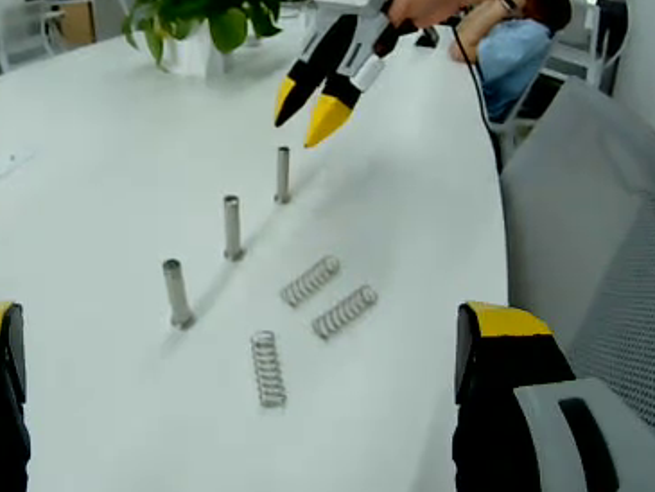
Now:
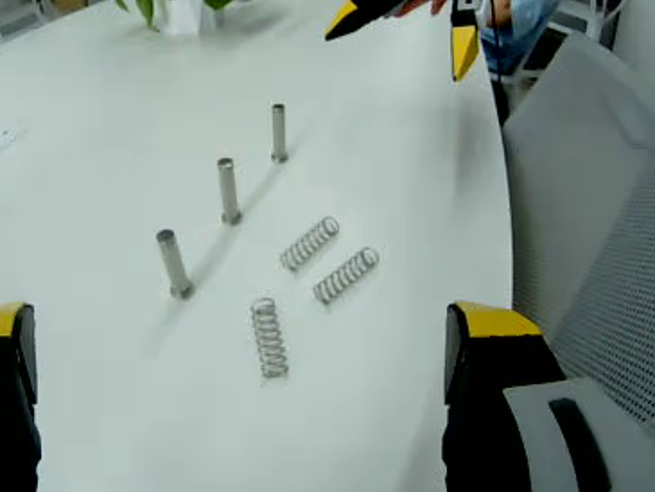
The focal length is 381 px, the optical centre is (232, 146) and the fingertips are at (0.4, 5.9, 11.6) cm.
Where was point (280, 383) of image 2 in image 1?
[277, 412]
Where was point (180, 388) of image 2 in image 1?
[177, 414]
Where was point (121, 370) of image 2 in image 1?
[119, 393]
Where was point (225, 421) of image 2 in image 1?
[221, 447]
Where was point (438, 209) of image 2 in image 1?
[437, 251]
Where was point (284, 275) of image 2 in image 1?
[284, 310]
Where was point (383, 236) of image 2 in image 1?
[382, 275]
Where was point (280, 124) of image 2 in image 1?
[284, 167]
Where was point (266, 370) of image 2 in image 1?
[264, 400]
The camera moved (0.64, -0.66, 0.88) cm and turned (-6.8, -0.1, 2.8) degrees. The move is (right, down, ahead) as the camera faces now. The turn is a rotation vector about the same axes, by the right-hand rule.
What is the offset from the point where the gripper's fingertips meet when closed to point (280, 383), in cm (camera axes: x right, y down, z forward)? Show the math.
Match in image 1: (277, 412)
Lens distortion: too large to triangulate
Depth ≈ 19.0 cm
Right of the camera ≈ 2.8 cm
Down from the camera ≈ 13.8 cm
Offset = (right, down, depth) − fingertips = (2.8, 13.8, 19.0) − (0.4, 5.9, 11.6) = (2.4, 7.9, 7.4) cm
Between the fingers? no
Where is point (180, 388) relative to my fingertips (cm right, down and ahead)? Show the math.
Match in image 1: (177, 414)
Lens distortion: too large to triangulate
Depth ≈ 19.1 cm
Right of the camera ≈ -3.1 cm
Down from the camera ≈ 14.4 cm
Offset = (right, down, depth) − fingertips = (-3.1, 14.4, 19.1) − (0.4, 5.9, 11.6) = (-3.5, 8.5, 7.5) cm
Between the fingers? no
